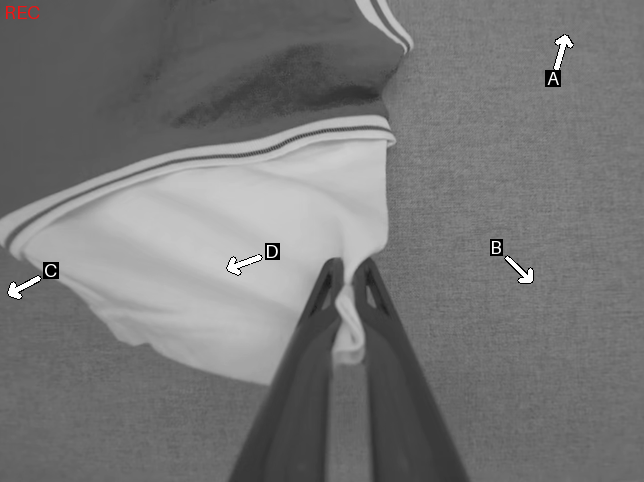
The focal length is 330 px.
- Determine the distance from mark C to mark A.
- 31.7 centimeters
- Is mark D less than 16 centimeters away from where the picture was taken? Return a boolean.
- true
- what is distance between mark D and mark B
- 13.7 centimeters
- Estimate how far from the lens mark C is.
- 16.0 centimeters
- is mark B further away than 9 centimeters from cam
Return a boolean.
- true
